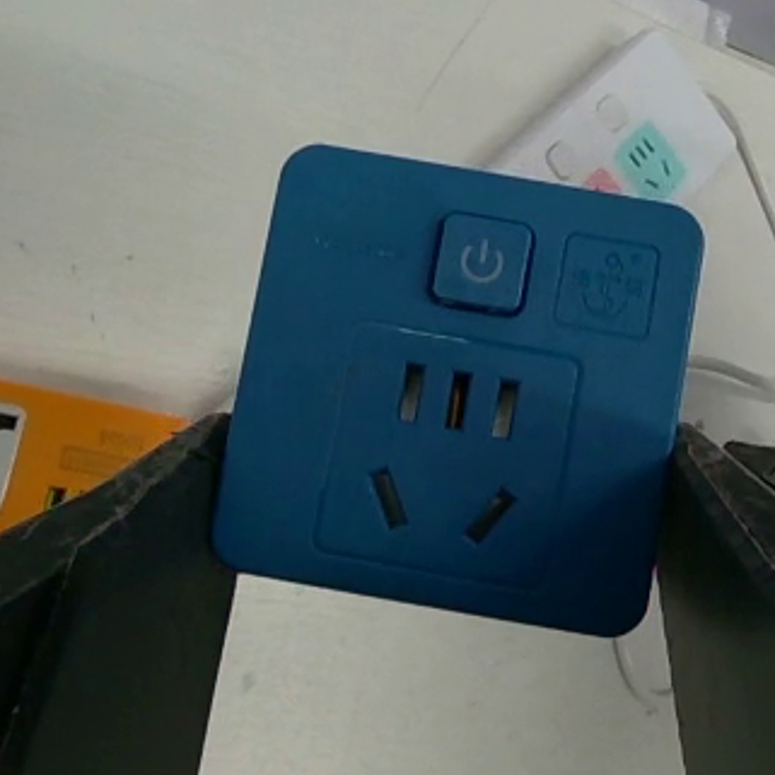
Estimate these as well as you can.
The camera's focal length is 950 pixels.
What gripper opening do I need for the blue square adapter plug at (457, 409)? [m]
0.058 m.
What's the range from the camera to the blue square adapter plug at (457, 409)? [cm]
12.9 cm.
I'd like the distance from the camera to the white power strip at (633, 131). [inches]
18.1 in.
